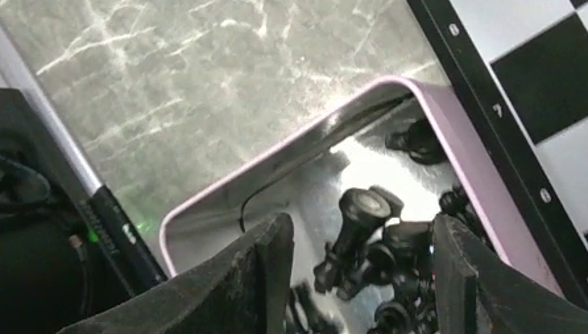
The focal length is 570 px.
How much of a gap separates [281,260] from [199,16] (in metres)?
0.17

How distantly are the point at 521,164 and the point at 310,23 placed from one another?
106 millimetres

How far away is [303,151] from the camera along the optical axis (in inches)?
8.67

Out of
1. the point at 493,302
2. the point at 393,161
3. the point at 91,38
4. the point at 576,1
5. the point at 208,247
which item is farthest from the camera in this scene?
the point at 91,38

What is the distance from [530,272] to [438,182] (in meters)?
0.06

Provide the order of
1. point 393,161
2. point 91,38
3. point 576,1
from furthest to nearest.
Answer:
point 91,38
point 393,161
point 576,1

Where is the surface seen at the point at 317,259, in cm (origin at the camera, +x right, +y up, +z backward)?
(1.0, -3.8, -23.8)

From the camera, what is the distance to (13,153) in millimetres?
324

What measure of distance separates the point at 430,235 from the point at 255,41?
0.374ft

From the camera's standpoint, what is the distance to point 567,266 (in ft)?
0.57

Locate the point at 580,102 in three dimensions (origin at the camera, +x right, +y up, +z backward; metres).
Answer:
(0.090, 0.020, -0.168)

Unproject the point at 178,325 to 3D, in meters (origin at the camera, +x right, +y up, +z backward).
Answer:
(-0.015, -0.021, -0.079)

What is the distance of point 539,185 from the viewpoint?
0.18 metres

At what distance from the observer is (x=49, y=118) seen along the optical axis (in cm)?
32.2

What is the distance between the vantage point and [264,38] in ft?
0.82

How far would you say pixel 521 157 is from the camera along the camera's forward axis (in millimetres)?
179

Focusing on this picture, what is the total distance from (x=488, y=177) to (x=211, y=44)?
14.5 cm

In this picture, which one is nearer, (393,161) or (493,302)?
(493,302)

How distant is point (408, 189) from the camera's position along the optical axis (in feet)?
0.70

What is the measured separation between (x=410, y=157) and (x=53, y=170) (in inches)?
7.56

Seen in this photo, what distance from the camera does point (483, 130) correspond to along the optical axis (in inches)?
7.32

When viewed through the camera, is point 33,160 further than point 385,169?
Yes

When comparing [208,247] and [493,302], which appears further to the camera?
[208,247]
